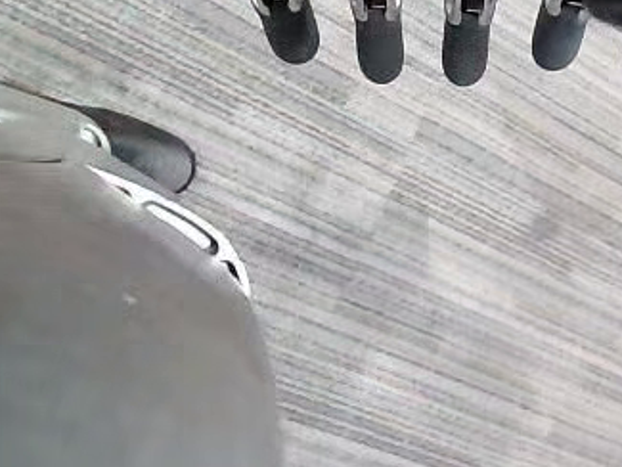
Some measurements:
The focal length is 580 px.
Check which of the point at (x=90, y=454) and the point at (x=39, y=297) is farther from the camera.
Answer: The point at (x=39, y=297)
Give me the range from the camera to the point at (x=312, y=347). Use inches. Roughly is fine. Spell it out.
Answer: Twenty-four inches
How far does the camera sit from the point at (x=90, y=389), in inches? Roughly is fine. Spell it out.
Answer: Five inches
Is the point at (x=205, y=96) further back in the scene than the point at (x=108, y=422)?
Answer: Yes
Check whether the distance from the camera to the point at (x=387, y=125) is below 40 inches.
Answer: Yes
